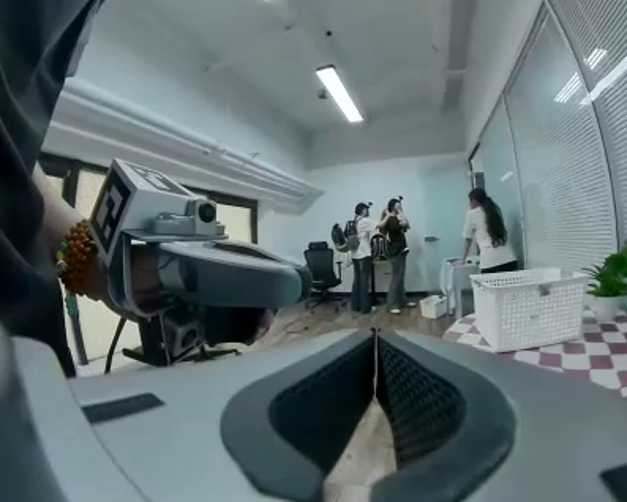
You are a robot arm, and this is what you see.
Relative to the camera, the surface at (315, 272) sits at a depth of 4.07 meters.
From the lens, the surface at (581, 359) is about 0.37 meters away.
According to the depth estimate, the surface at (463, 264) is 2.03 meters from the camera.
